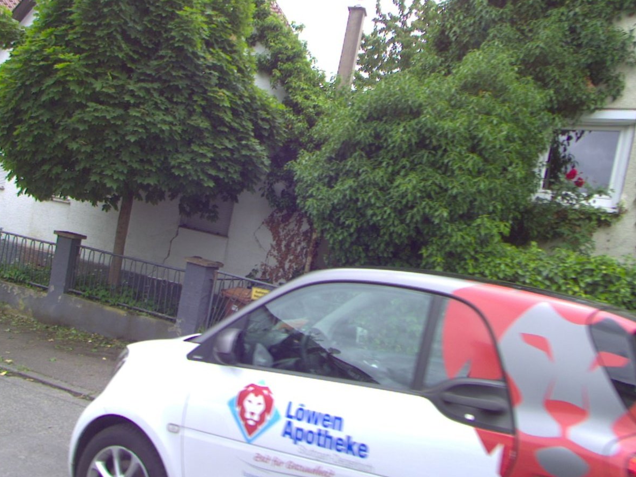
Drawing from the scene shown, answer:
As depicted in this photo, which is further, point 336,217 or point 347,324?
point 336,217

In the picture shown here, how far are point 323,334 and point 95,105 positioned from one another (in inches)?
167

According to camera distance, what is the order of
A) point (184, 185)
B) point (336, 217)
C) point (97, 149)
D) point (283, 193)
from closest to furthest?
point (336, 217), point (97, 149), point (184, 185), point (283, 193)

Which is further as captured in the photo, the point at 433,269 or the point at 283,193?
the point at 283,193

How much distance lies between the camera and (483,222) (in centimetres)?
502

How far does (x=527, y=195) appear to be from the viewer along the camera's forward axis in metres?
5.48

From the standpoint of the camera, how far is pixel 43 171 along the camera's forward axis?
6434mm

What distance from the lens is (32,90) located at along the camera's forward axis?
20.0 feet

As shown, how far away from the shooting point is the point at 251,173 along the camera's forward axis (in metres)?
7.20

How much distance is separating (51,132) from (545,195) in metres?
5.95

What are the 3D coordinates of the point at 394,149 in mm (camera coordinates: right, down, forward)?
(748, -851, 5401)

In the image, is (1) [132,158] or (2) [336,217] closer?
(2) [336,217]

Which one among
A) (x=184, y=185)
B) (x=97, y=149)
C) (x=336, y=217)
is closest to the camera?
(x=336, y=217)

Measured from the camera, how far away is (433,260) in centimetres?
520

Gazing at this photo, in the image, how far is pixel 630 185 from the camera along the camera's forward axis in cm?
612

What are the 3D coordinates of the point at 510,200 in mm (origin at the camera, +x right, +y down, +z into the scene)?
(1838, -345, 5353)

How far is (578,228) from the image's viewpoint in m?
6.21

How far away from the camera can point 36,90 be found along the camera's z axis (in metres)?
5.98

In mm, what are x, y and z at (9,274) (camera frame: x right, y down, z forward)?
(-4862, 534, 7859)

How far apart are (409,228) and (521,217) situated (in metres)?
1.84

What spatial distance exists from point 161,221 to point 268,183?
208 cm

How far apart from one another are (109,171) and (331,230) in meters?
2.81

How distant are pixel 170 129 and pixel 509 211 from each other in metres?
3.82
